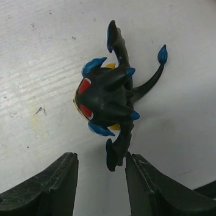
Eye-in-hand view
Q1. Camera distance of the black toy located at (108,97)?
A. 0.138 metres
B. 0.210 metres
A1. A

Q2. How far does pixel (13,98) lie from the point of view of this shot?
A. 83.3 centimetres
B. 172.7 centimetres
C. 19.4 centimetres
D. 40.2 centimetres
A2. C

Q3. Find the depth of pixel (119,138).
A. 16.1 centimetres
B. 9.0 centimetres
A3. A

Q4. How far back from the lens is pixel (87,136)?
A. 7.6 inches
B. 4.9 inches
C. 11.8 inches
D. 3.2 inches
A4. A

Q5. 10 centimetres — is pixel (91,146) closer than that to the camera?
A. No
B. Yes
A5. A

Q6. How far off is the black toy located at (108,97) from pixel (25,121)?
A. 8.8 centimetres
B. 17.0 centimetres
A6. A

